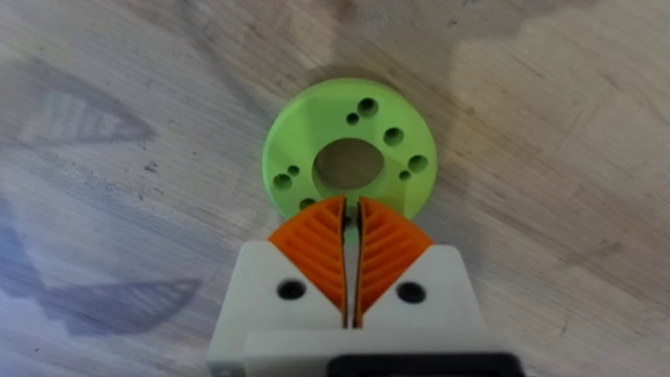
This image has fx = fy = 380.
### dist point <332, 123> to the lime-green disc at <304, 136>?
16 mm

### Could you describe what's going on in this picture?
A gripper with orange ribbed fingers on white mounts reaches in from the bottom edge, right up against a lime-green ring with a large central hole and several smaller holes. The ring lies on a pale wood-grain surface. Soft shadows fall across the surface, especially on the left.

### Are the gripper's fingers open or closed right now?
Nearly closed, with a narrow gap

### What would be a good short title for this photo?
Gripper Meets Green Ring

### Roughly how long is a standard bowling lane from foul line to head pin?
About 18 metres (60 feet)

### Work out how far point <282, 157> is from the camera's viewpoint.
203 mm

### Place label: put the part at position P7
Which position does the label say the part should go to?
P7

### Give me the depth of the lime-green disc at <304, 136>.
199 mm

### I'd like the distance from the camera to point <432, 223>.
228 mm

